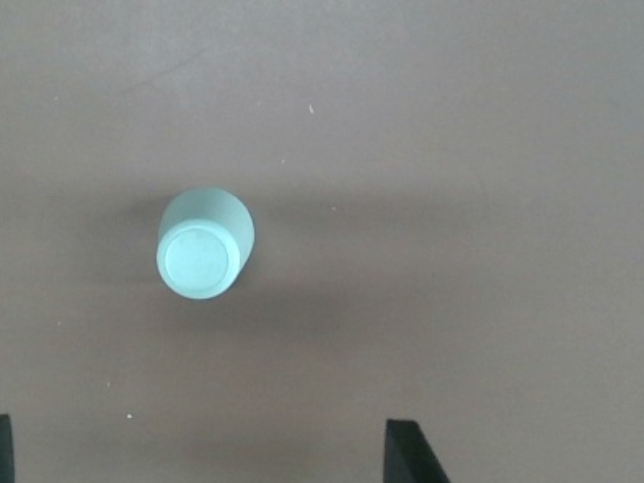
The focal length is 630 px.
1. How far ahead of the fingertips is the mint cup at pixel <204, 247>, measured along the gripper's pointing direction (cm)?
26.2
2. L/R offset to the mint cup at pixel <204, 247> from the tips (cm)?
1.5 to the left
